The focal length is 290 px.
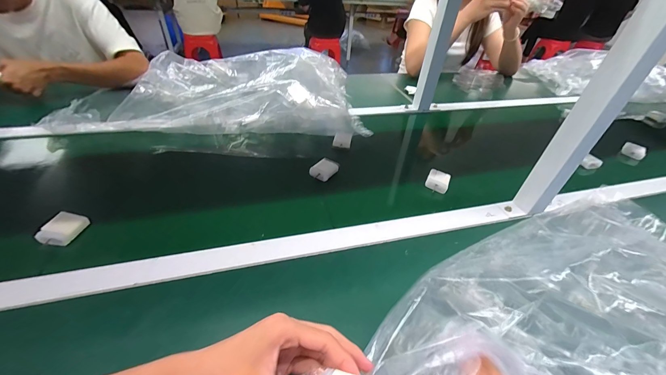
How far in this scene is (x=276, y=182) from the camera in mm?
813

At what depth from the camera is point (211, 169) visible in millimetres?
775

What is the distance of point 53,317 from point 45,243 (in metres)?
0.127

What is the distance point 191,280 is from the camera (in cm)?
39.1

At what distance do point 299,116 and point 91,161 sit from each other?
463 millimetres

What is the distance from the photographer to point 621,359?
0.295 meters

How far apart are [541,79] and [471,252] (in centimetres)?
115.4

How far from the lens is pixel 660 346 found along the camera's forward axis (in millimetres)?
301

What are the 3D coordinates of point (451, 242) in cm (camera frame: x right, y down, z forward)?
(19.9, 9.3, 47.9)

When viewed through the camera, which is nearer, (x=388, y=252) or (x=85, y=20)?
(x=388, y=252)

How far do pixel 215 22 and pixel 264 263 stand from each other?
267.7cm

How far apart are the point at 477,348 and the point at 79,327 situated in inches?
17.73

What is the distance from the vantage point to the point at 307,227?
539mm

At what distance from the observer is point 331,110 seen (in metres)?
0.711

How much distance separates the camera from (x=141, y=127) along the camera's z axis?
69.1 cm

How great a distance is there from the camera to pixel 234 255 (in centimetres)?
43.1

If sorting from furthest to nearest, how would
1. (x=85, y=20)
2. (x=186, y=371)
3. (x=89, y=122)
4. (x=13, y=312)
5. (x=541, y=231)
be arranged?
(x=85, y=20) > (x=89, y=122) > (x=541, y=231) > (x=13, y=312) > (x=186, y=371)

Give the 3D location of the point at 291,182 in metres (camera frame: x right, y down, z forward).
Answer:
(-0.117, -0.014, 0.810)

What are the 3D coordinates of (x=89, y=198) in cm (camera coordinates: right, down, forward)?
(-54.2, 2.5, 63.5)

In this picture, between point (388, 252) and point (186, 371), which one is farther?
point (388, 252)

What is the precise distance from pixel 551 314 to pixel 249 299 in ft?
1.335

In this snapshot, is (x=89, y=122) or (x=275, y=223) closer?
(x=275, y=223)

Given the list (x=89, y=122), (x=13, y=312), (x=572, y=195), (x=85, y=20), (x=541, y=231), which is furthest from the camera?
(x=85, y=20)
